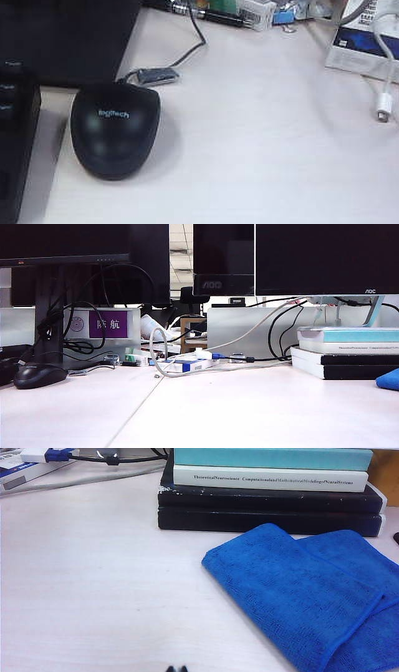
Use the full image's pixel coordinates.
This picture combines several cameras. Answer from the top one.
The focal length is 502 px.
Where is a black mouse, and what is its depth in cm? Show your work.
Position in the image: (113, 128)
Edge pixels: (70, 121), (154, 138)
Size in the image = √((154 - 70)² + (138 - 121)²) = 86 px
Physical size ≈ 5.8 cm
Distance = focal length · physical size / size in the image = 502 · 5.8 / 86 = 33.9 cm
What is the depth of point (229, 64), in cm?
47.9
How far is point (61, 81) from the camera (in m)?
0.418
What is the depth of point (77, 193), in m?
0.318
